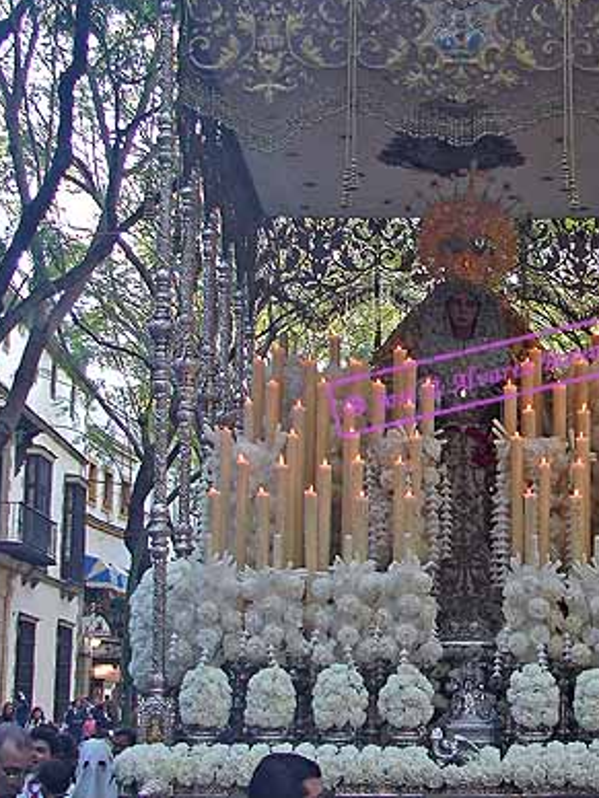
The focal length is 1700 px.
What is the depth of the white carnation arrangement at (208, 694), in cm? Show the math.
Endpoints: (204, 663), (204, 733)
Actual size ≈ 31.6 cm
Size in pixels = 733 - 663 = 70 px
Depth = focal length · actual size / size in pixels = 1700 · 31.6 / 70 = 767.4 cm
